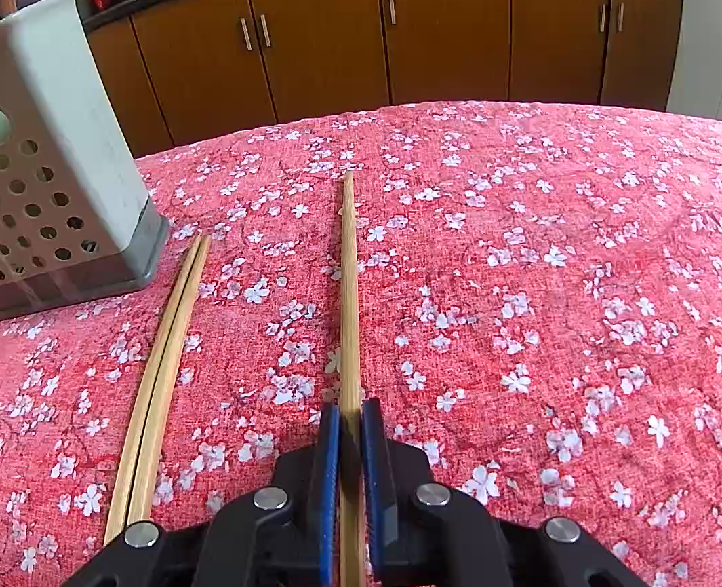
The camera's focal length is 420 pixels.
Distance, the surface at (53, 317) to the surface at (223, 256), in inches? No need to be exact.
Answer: 4 in
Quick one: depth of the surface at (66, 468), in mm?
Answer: Roughly 120 mm.
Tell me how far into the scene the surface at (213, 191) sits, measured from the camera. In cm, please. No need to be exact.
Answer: Roughly 23 cm from the viewpoint.
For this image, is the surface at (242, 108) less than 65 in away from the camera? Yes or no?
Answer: yes
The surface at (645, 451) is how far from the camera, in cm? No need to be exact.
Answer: The depth is 11 cm.
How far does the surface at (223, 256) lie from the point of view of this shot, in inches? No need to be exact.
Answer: The camera is 8 in from the surface at (223, 256).
